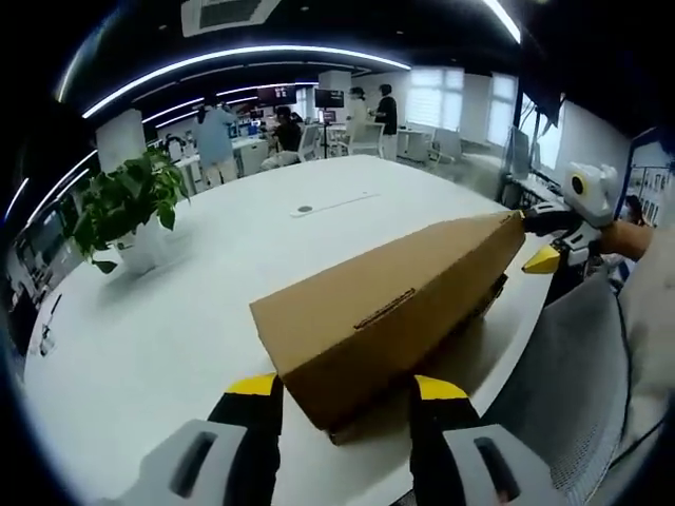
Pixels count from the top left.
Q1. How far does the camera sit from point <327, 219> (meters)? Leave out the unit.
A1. 0.545

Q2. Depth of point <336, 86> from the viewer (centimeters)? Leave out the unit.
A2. 421.9

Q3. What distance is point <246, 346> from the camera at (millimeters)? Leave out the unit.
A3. 275

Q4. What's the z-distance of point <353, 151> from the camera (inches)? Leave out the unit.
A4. 97.9

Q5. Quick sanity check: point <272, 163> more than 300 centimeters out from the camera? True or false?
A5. false

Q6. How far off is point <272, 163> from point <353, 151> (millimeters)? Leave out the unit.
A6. 1032

